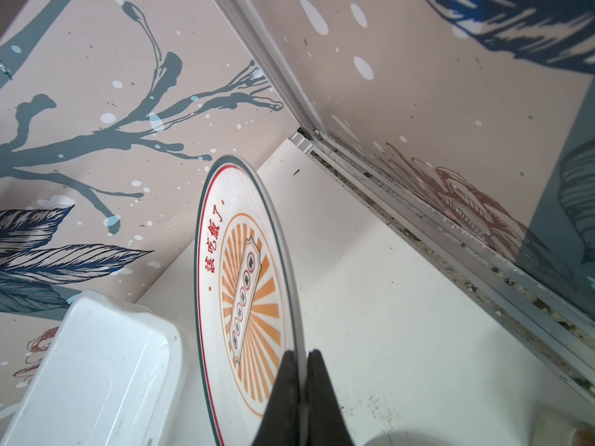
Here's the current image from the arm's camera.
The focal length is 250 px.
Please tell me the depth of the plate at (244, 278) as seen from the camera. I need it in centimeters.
16 cm
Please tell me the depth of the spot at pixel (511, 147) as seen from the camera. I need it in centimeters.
15 cm
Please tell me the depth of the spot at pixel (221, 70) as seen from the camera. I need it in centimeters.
43 cm
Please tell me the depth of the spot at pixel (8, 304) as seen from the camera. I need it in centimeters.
48 cm
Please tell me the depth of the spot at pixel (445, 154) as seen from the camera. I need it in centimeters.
22 cm
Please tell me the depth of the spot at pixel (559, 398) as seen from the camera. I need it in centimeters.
21 cm
